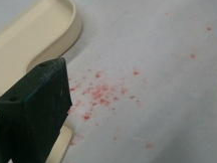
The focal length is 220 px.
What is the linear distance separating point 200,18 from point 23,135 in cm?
16.4

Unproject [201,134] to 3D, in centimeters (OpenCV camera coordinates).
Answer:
(5.9, 3.3, 13.1)

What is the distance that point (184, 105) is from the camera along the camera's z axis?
145mm

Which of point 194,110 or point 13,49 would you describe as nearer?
point 194,110

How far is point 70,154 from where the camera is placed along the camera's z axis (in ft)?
0.52

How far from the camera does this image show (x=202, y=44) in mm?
163

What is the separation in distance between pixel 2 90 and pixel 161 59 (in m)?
0.15

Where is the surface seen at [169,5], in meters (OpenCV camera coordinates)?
(0.056, -0.070, 0.196)

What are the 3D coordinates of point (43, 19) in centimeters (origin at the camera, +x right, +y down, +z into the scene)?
(-6.9, -6.7, 24.9)

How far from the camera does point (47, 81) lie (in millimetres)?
82

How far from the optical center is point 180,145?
133 millimetres

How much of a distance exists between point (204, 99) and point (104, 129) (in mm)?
73

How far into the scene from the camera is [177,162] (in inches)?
5.05

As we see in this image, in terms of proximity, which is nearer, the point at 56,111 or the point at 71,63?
the point at 56,111

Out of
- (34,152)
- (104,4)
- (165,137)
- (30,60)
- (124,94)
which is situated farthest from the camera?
(104,4)

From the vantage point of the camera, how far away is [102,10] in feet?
0.74

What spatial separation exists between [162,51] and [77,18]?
0.09m

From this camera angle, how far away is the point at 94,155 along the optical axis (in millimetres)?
150

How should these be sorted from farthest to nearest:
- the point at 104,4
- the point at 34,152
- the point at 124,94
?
the point at 104,4 → the point at 124,94 → the point at 34,152

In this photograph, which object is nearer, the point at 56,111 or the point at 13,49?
the point at 56,111

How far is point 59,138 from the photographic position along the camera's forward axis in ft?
0.51
